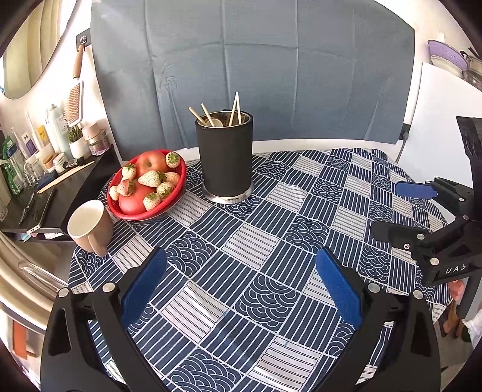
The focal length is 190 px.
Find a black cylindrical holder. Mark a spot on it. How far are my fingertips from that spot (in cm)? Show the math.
Where the fingertips would meet: pixel (240, 244), depth: about 13.1 cm
Black cylindrical holder: pixel (226, 147), depth: about 30.5 cm
Ahead = object depth - fingertip depth = 30.5 - 13.1 = 17.4 cm
Right of the fingertips: about -2.3 cm
Down from the fingertips: about -11.6 cm
Distance = sqrt(ahead^2 + right^2 + down^2) = sqrt(17.4^2 + (-2.3)^2 + (-11.6)^2) = 21.0 cm
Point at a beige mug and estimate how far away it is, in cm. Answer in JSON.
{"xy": [96, 238], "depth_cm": 23.7}
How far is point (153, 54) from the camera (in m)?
0.34
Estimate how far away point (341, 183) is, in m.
0.42
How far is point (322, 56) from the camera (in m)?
0.39
